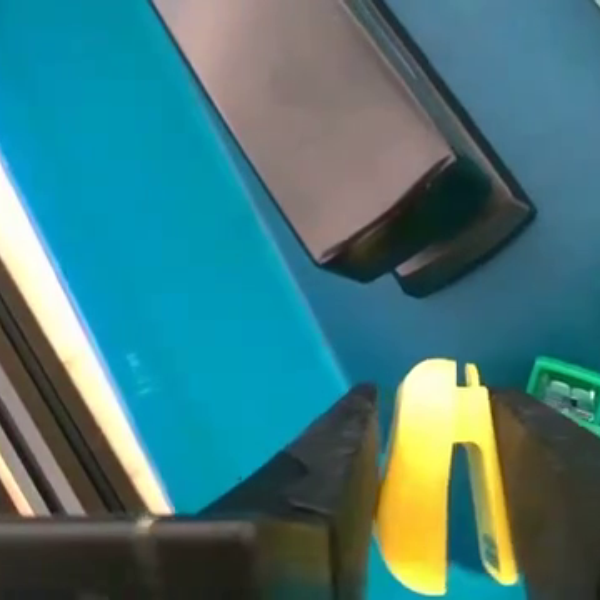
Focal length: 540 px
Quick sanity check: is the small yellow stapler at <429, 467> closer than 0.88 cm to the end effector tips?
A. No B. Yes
A.
